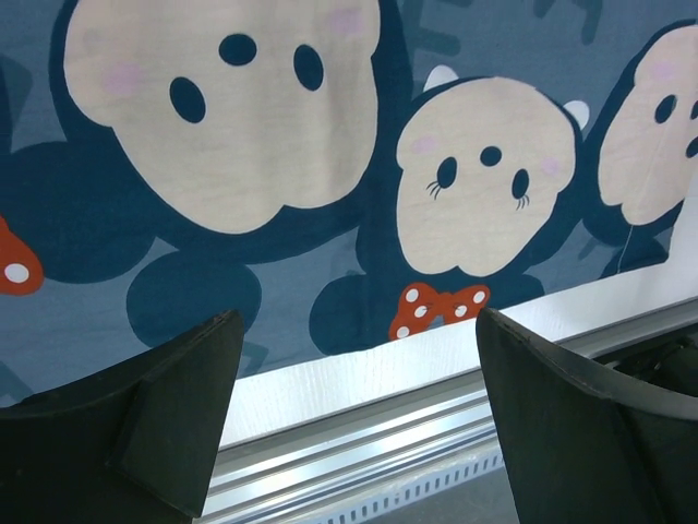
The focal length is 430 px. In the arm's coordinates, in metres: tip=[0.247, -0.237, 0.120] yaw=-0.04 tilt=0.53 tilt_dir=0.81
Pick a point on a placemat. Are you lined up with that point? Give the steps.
Placemat: pixel (360, 142)
Where the gripper would land: (291, 217)
Gap right in the picture ≈ 0.039 m
Gap up in the picture ≈ 0.039 m
Picture right, in the arm's axes = (cos(yaw), sin(yaw)) = (cos(-0.04), sin(-0.04)) = (0.999, -0.040)
Picture up, in the arm's axes = (-sin(yaw), cos(yaw)) = (0.040, 0.999)
Move = gap right × picture right + gap up × picture up = 0.039 × (0.999, -0.040) + 0.039 × (0.040, 0.999) = (0.041, 0.037) m
New position = tip + move = (0.247, -0.237) + (0.041, 0.037) = (0.288, -0.200) m
Distance to move = √(0.041² + 0.037²) = 0.055 m
Lined up (within 0.02 m)? 0.055 ≥ 0.02, so no
